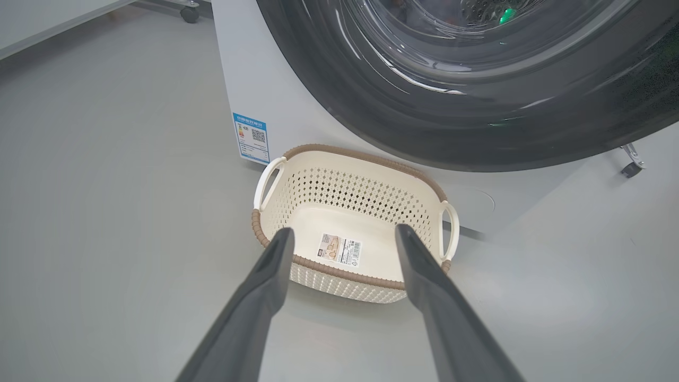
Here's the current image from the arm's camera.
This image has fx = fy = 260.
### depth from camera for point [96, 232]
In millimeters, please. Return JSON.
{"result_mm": 422}

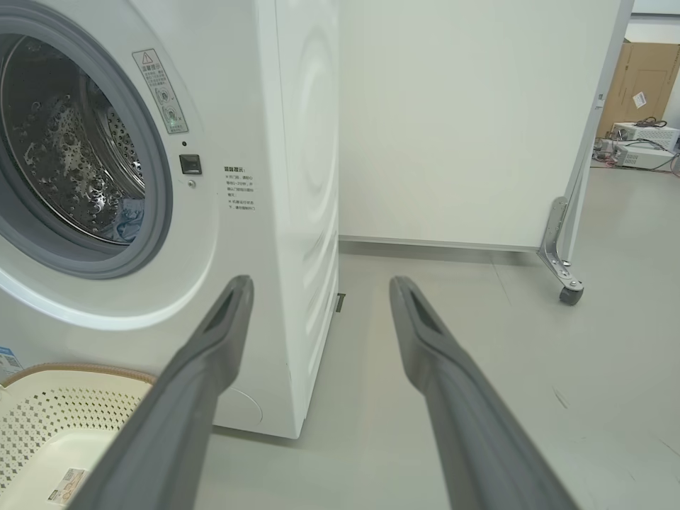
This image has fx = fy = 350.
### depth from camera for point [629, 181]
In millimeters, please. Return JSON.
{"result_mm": 1638}

